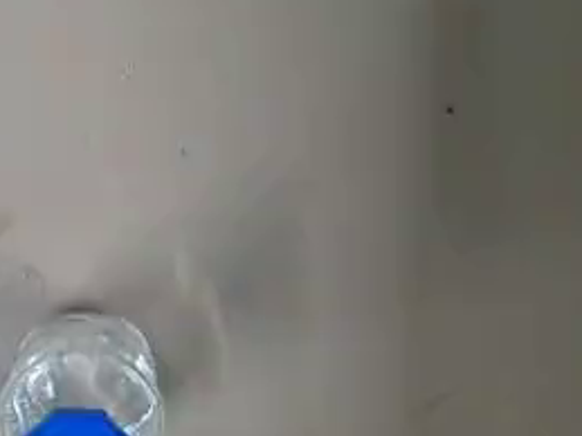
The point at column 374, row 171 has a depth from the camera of 13.8 in.
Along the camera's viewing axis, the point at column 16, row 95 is 12.6 in out.
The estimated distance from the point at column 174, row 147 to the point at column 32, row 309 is 3.3 in.
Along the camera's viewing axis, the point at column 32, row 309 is 12.9 in out.
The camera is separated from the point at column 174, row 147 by 13.2 in.
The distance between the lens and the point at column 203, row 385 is 13.6 in.
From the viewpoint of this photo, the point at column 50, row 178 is 12.8 in away.
